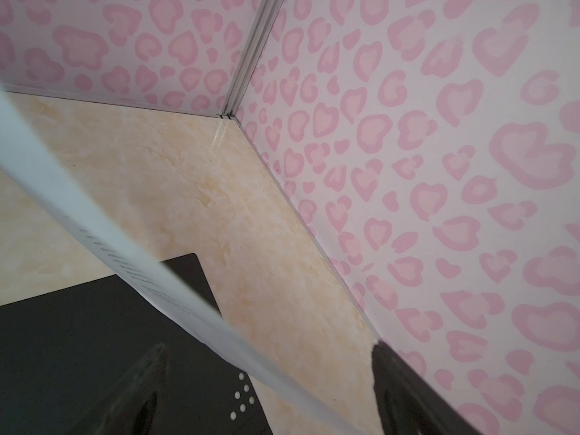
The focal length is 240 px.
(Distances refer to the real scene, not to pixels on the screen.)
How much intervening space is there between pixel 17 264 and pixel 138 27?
0.488 m

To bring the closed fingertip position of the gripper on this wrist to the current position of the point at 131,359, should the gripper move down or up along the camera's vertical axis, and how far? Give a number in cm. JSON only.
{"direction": "down", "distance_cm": 10.9}

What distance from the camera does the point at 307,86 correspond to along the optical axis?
59.0 centimetres

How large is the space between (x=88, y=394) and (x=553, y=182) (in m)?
0.624

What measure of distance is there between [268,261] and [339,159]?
10.58 inches

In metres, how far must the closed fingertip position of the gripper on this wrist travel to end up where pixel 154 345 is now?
0.279

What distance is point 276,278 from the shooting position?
0.467 metres

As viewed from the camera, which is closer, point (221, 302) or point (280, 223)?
point (221, 302)

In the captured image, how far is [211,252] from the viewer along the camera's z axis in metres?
0.421

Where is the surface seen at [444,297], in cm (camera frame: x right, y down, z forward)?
(27.6, 13.5, 46.6)

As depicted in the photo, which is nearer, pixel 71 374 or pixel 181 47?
pixel 71 374

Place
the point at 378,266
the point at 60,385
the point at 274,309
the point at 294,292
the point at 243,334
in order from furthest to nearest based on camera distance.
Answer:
the point at 378,266
the point at 294,292
the point at 274,309
the point at 243,334
the point at 60,385

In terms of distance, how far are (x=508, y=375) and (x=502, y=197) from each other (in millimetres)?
270

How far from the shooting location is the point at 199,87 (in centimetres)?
67.0

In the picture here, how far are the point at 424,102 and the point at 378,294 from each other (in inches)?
14.17

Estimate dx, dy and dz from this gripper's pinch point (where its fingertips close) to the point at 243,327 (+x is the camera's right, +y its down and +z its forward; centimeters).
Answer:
(-6.5, 11.0, 28.2)

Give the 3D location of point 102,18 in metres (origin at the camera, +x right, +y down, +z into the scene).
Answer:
(-0.370, -0.367, 0.450)

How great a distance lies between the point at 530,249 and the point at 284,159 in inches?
19.70

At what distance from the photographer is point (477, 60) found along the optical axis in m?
0.398

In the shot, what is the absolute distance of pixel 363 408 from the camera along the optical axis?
1.348 feet

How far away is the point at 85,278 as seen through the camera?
0.294 metres

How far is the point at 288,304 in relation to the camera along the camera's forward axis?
449 mm

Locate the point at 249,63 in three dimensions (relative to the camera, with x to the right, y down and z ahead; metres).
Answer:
(-0.116, -0.403, 0.676)

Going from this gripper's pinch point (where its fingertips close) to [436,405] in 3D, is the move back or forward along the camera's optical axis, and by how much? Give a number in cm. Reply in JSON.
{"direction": "back", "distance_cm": 2.6}

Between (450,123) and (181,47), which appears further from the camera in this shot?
(181,47)

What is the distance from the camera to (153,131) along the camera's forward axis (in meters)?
0.514

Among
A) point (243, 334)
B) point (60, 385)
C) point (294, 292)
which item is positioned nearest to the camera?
point (60, 385)
